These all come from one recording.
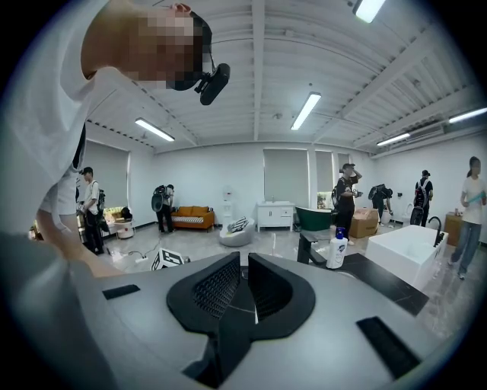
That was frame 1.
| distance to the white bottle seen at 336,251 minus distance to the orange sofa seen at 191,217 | -2.80 metres |
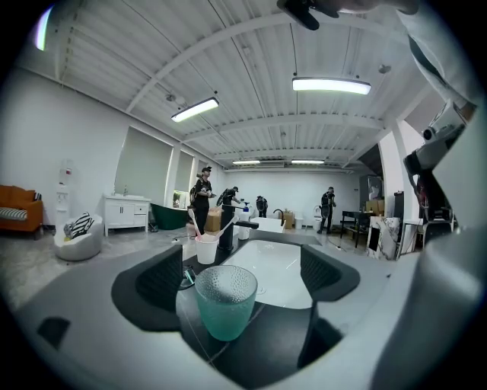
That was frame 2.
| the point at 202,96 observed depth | 1.80 metres |
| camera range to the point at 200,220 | 2.55 metres |
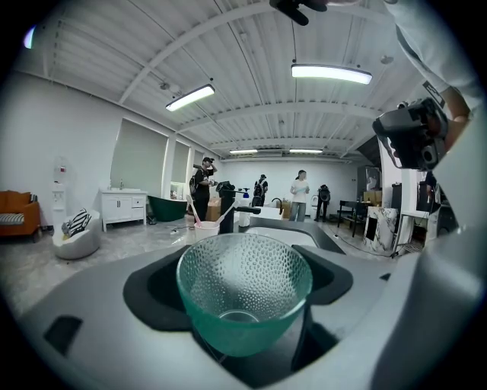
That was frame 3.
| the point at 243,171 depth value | 5.31 metres |
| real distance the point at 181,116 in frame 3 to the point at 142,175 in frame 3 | 1.92 metres |
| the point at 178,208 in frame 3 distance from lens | 2.97 metres |
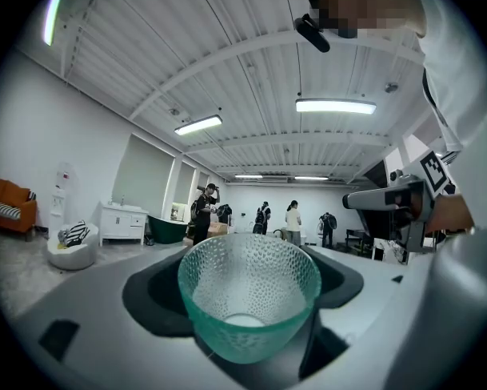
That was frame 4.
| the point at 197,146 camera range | 3.35 metres |
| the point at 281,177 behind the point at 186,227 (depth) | 1.48 metres |
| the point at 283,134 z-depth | 2.42 metres |
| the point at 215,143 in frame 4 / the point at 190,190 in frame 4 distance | 2.12 metres |
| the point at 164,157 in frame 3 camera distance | 3.08 metres |
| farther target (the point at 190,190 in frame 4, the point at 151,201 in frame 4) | The point at 190,190 in frame 4 |
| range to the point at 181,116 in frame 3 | 2.63 metres |
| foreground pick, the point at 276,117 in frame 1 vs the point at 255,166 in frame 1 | The point at 276,117 in frame 1 |
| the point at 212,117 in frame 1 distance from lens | 2.33 metres |
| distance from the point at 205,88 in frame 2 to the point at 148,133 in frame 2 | 2.08 metres |
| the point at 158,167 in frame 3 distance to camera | 2.95 metres |
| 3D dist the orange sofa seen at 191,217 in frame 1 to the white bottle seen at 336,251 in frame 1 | 3.44 metres |
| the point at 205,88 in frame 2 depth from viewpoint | 1.62 metres |
